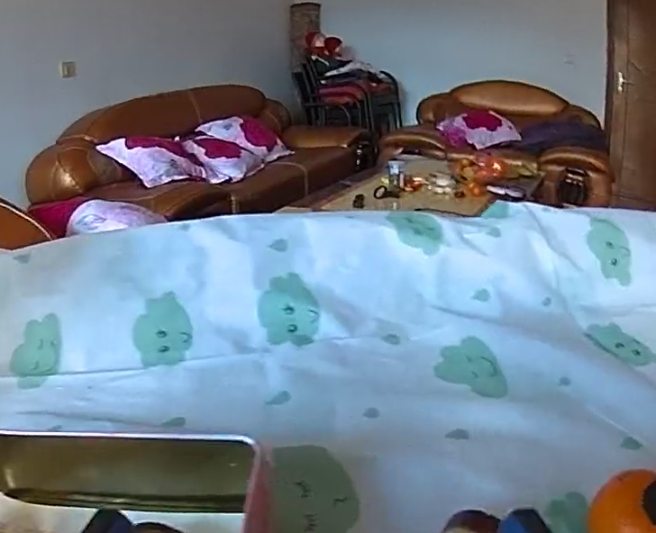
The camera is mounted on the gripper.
Is the camera more than 1.6m away from point [157, 51]? Reply YES or NO.
YES

Estimate the distance that separates point [129, 95] and point [612, 486].
3.31m

I want to know how far point [171, 10] is from the camera.
3.24m

Give me the depth of point [377, 127].
4.19m

